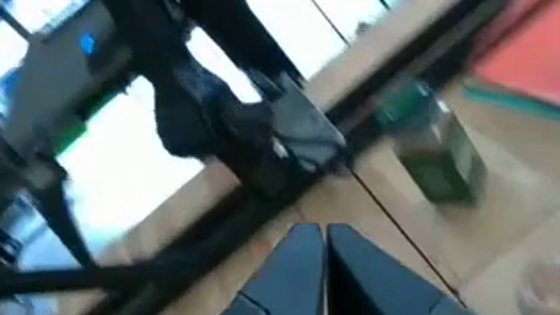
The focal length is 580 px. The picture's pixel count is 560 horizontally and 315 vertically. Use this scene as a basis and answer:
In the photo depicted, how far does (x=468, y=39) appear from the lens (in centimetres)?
58.7

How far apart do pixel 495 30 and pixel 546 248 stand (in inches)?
10.94

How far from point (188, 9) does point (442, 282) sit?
547 millimetres

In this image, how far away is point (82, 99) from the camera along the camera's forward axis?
0.848m

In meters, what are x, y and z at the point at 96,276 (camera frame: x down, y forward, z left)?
(0.122, 0.583, 0.187)

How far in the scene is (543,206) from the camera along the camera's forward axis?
1.423 feet

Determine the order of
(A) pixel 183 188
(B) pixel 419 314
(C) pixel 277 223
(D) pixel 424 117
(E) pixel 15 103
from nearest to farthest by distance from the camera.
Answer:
(B) pixel 419 314 → (D) pixel 424 117 → (C) pixel 277 223 → (A) pixel 183 188 → (E) pixel 15 103

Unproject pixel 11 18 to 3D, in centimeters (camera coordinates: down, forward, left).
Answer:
(-67.6, 274.7, 130.5)

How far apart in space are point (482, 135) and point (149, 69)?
30.4cm

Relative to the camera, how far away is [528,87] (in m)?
0.493

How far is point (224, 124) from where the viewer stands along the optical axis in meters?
0.535

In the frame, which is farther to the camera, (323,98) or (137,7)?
(323,98)

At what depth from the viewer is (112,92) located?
85.2cm

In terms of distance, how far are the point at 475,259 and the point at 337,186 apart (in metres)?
0.178

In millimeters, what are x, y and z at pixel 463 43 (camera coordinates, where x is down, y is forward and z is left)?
(-117, 590, -188)

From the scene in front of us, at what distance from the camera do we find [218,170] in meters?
0.724

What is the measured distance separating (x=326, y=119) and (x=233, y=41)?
0.956 feet

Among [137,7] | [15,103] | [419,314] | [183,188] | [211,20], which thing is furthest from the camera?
[15,103]

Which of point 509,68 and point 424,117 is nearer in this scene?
point 424,117

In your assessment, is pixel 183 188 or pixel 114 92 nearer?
pixel 183 188

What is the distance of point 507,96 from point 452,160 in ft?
0.412

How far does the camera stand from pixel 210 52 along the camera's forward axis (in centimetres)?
85.5

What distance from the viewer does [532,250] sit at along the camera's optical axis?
0.365 meters
